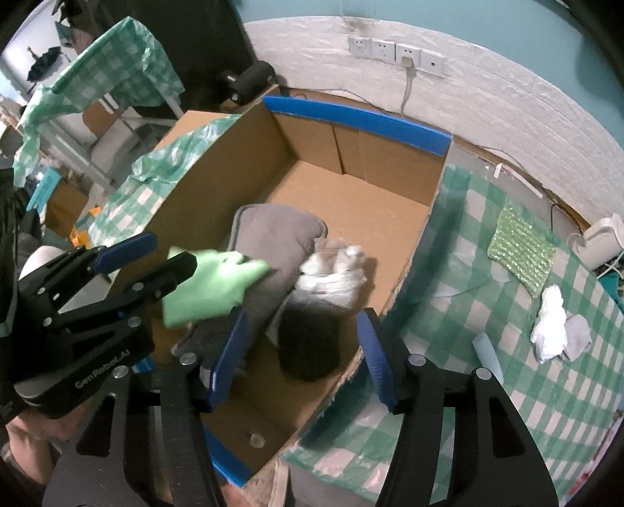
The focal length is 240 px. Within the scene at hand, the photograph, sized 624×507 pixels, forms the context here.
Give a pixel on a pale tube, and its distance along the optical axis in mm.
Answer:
(488, 351), 184 mm

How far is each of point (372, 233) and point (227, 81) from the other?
38.69 inches

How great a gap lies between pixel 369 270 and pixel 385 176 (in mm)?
109

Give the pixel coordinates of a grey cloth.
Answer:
(577, 339)

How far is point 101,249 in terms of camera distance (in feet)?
0.435

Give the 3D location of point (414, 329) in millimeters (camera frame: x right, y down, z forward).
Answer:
(110, 75, 209)

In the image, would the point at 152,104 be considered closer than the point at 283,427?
No

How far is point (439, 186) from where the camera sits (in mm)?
136

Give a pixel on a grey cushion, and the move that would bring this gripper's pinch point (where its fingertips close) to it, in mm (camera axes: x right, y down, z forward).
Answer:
(273, 238), offset (-31, -52, 125)

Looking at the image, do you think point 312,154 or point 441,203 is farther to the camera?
point 312,154

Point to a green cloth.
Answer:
[215, 285]

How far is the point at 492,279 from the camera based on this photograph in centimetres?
21.0

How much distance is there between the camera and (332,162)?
0.293 meters

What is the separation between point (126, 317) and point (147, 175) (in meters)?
0.420

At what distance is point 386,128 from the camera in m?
0.189

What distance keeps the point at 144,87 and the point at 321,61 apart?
659 millimetres

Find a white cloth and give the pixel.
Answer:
(550, 324)

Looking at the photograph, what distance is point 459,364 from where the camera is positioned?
0.193m

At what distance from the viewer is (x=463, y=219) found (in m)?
0.233

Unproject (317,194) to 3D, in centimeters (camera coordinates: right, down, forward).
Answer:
(2.0, -7.4, 30.4)

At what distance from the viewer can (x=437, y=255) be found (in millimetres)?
227

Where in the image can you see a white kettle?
[601, 238]

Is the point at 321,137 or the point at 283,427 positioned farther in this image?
the point at 321,137
